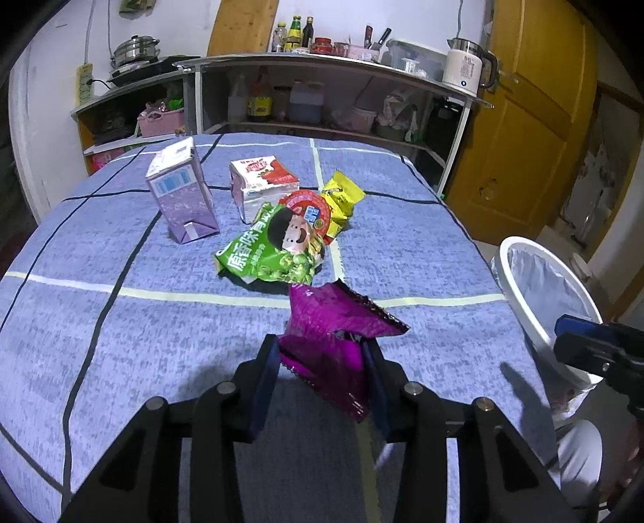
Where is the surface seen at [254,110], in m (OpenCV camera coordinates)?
(-0.299, -0.774, 0.934)

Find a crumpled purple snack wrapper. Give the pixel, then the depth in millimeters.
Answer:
(334, 337), 94 millimeters

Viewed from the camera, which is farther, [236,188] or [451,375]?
[236,188]

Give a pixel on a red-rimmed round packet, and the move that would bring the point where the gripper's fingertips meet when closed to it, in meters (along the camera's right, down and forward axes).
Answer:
(308,207), offset (-0.007, -0.085, 0.044)

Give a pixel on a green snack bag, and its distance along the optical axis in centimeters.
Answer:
[267, 255], 14.9 centimeters

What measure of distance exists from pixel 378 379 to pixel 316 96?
1172mm

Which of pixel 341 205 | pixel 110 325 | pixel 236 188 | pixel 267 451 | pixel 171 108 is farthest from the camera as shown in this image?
pixel 171 108

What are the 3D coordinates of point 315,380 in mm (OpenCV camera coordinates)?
(-1, 46, 103)

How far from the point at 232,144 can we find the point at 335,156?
0.572ft

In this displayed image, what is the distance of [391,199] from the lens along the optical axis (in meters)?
0.270

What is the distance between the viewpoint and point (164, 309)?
5.43 inches

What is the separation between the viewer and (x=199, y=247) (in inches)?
7.14

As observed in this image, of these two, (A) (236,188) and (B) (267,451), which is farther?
(A) (236,188)

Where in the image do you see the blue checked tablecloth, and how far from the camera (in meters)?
[121, 334], 0.118 meters

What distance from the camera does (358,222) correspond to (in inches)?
8.81

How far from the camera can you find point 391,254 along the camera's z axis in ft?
0.652

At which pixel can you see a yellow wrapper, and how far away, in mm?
[342,197], 190 mm

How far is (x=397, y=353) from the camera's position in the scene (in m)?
0.138

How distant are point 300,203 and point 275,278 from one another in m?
0.060

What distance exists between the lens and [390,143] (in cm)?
111.3

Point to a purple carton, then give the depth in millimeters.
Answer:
(183, 195), 151 millimeters

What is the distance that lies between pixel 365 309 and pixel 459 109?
4.624 feet

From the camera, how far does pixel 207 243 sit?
0.185 metres
